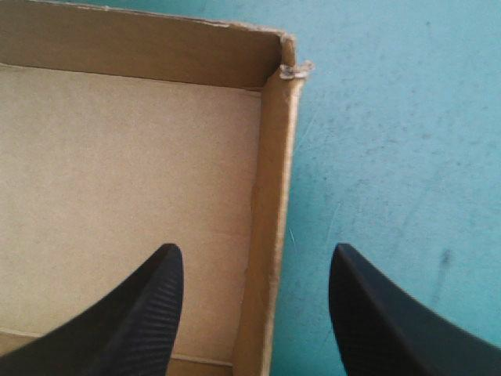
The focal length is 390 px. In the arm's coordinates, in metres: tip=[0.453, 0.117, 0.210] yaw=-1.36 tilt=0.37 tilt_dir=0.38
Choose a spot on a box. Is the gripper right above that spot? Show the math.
Box: at (149, 123)
Where the gripper would land: (262, 225)
Gap right in the image ≈ -0.074 m
Gap up in the image ≈ 0.061 m
Image right, in the arm's axes = (cos(yaw), sin(yaw)) = (cos(-1.36), sin(-1.36)) = (0.209, -0.978)
Image up, in the arm's axes = (-sin(yaw), cos(yaw)) = (0.978, 0.209)
Move = gap right × image right + gap up × image up = -0.074 × (0.209, -0.978) + 0.061 × (0.978, 0.209) = (0.044, 0.085) m
Goal = tip + move = (0.453, 0.117) + (0.044, 0.085) = (0.497, 0.202) m
Distance to move = √(0.044² + 0.085²) = 0.096 m
Lined up (within 0.02 m)? 0.096 ≥ 0.02, so no
